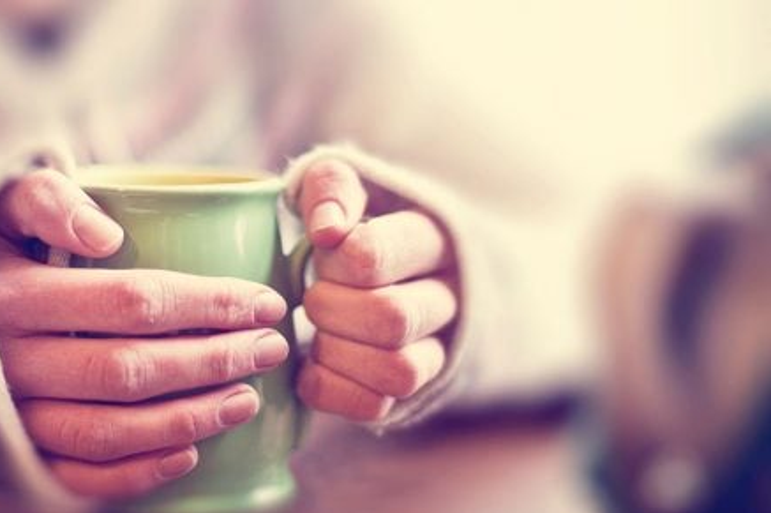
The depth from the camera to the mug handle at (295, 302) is 47.0 cm.
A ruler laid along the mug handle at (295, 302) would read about 7.4 cm.
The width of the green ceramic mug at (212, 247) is 8.1 cm.
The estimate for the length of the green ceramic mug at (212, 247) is 12.2 cm.
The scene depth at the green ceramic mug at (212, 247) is 45.8 cm.
